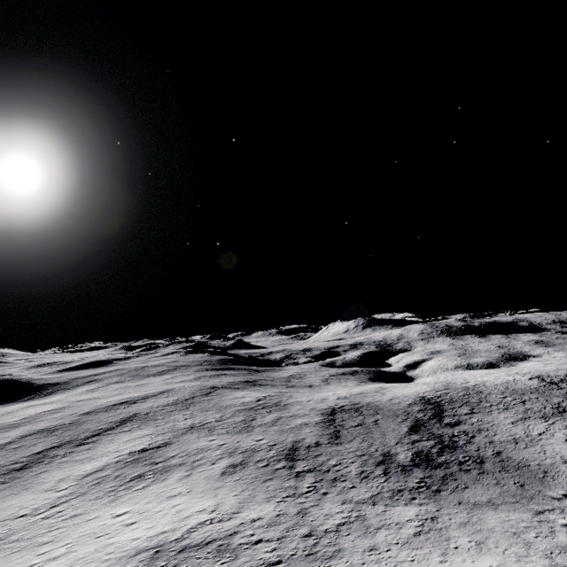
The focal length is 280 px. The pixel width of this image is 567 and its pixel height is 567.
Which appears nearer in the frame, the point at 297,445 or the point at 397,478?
the point at 397,478

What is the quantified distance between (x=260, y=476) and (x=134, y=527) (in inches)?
502

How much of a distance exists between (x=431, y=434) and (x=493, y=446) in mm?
7058

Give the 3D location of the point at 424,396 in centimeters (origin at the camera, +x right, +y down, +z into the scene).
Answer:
(2861, 2287, 5741)

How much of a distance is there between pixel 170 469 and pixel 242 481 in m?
11.5

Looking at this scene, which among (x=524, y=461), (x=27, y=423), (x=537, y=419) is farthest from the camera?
(x=27, y=423)

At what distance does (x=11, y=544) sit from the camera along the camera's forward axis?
81.4ft

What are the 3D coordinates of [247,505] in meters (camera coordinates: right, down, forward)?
(-3.24, 20.01, 25.56)

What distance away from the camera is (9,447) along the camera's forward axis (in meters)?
52.3

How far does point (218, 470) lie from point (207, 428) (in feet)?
57.1

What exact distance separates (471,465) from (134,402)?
7404 cm

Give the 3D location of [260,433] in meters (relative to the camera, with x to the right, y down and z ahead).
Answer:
(-3.57, 23.70, 44.75)

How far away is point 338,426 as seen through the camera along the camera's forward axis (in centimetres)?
4531

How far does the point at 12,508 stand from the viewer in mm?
32500

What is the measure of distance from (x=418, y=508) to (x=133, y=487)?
30.2m

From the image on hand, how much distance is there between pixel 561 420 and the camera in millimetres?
41781

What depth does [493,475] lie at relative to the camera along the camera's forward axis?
98.5 ft

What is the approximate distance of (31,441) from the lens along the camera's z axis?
54.2 m

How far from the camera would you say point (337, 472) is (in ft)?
104

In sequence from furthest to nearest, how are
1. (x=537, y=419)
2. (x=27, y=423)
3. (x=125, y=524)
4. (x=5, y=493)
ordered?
(x=27, y=423), (x=537, y=419), (x=5, y=493), (x=125, y=524)

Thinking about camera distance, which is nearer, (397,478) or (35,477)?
(397,478)

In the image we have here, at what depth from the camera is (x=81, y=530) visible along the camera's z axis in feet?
81.4

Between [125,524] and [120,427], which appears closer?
[125,524]
